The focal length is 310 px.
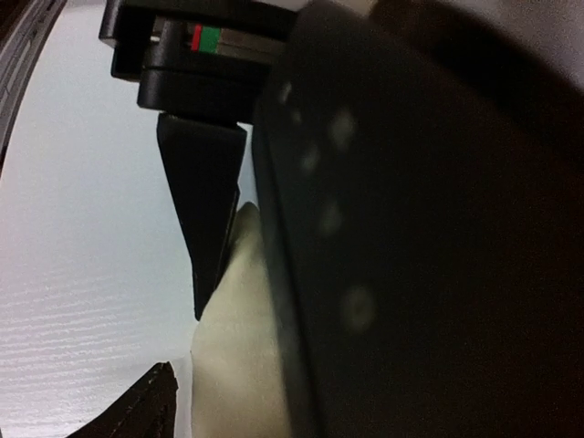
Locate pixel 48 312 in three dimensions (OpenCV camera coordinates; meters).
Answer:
(-0.100, 0.039, 0.102)

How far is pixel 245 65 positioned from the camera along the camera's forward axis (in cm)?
6.2

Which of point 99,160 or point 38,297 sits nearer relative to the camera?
point 38,297

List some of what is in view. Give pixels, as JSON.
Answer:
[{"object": "dark bulk", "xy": [411, 229]}]

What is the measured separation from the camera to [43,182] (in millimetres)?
131

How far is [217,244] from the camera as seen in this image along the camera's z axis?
8.9 cm

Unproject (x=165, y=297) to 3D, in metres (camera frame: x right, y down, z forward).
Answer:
(-0.051, 0.033, 0.125)

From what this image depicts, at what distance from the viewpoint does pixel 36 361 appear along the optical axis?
9.0 cm

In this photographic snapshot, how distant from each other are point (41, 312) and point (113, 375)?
0.042 m

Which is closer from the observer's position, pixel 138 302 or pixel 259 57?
pixel 259 57

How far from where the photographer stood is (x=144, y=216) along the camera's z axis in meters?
0.142

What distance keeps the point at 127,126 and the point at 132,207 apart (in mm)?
60

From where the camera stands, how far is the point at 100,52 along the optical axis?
0.199 meters

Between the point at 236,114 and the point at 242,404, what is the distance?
0.260ft

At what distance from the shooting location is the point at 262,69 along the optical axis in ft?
0.210

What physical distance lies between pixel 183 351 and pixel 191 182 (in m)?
0.077

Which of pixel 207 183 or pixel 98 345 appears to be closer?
pixel 207 183

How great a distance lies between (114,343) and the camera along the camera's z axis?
10.7cm
